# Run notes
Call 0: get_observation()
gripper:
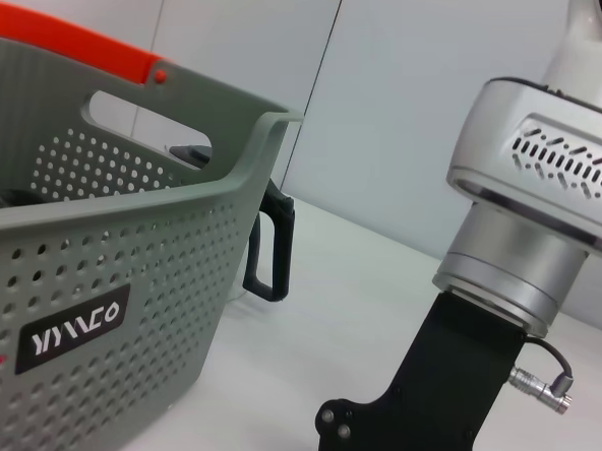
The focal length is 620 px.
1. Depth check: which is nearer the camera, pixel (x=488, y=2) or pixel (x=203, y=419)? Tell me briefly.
Should be pixel (x=203, y=419).
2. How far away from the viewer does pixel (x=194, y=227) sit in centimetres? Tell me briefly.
Approximately 30.0 cm.
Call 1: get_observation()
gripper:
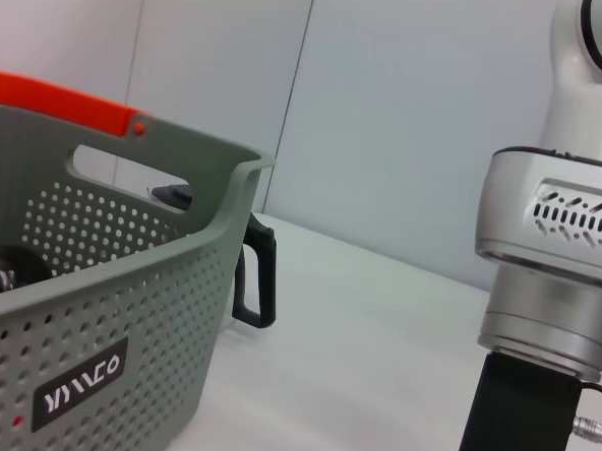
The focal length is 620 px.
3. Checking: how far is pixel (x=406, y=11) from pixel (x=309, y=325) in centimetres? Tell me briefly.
Around 49.1 cm, point to point.
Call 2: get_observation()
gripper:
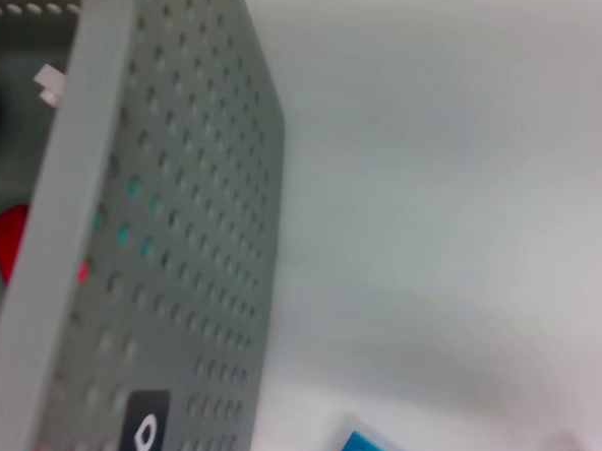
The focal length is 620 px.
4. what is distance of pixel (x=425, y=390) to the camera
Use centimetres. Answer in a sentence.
Pixel (x=425, y=390) sits about 22.4 cm away.
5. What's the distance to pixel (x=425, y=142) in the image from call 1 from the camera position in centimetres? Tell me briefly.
Around 89.8 cm.
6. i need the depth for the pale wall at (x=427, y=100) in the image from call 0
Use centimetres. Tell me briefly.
92.0 cm or so.
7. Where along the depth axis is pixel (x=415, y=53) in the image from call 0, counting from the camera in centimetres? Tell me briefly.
92.0 cm.
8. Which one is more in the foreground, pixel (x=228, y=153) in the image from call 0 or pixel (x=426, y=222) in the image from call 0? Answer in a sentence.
That would be pixel (x=228, y=153) in the image from call 0.
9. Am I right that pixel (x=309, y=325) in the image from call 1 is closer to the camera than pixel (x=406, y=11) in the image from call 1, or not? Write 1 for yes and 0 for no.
1
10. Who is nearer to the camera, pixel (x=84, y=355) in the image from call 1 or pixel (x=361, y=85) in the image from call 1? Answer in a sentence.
Pretty sure it's pixel (x=84, y=355) in the image from call 1.
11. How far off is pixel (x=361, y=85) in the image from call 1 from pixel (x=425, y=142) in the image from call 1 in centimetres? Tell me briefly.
Roughly 12.7 cm in a straight line.
